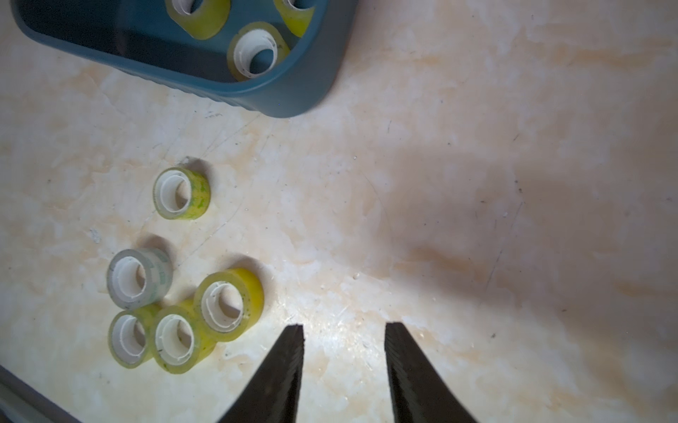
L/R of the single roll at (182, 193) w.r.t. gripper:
Left
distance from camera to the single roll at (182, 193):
0.210 metres
